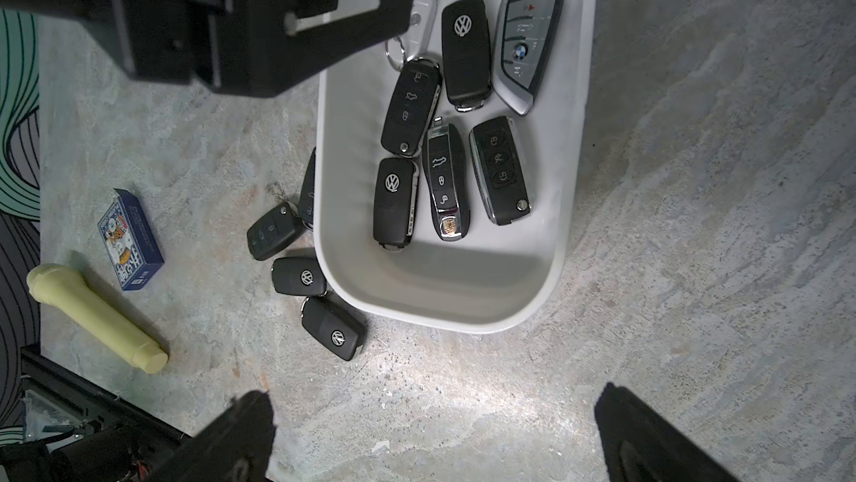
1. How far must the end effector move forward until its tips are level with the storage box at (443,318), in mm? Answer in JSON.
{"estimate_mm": 105}
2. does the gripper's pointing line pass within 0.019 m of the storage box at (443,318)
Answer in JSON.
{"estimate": false}
